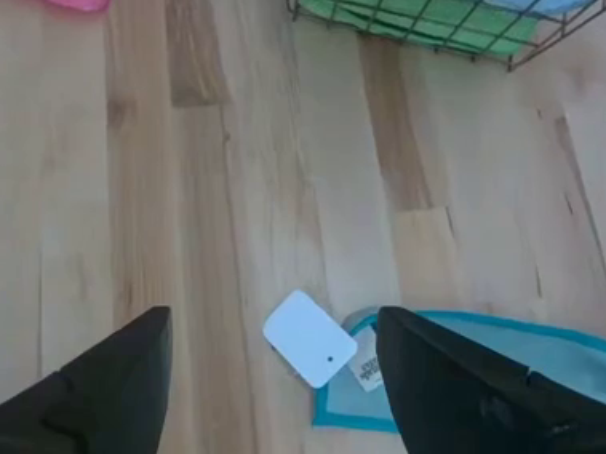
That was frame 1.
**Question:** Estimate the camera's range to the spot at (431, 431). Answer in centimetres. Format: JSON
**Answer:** {"answer_cm": 8.7}

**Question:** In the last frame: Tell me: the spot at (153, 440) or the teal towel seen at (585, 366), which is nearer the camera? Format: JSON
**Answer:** {"answer": "spot at (153, 440)"}

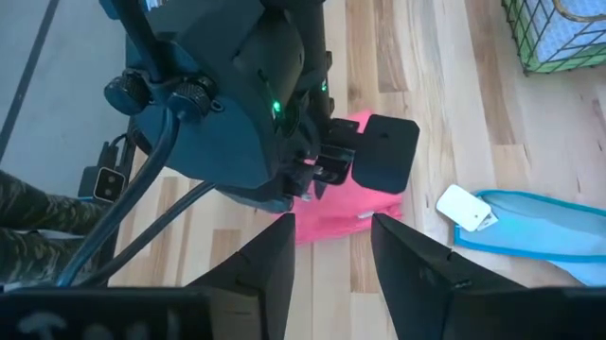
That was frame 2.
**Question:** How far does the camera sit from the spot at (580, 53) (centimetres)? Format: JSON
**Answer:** {"answer_cm": 34.9}

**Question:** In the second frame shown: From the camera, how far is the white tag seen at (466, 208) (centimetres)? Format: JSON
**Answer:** {"answer_cm": 34.4}

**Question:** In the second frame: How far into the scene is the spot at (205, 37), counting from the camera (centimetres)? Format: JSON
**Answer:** {"answer_cm": 10.0}

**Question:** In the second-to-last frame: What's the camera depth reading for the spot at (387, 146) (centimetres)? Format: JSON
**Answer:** {"answer_cm": 35.5}

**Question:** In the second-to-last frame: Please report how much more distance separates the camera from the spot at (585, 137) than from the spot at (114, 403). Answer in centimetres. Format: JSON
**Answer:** {"answer_cm": 31.1}

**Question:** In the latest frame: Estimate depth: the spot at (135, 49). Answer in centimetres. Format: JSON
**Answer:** {"answer_cm": 10.1}

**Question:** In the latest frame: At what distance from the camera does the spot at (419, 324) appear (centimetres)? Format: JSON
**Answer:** {"answer_cm": 7.1}

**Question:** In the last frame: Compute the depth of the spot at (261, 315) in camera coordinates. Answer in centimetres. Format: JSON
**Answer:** {"answer_cm": 6.0}

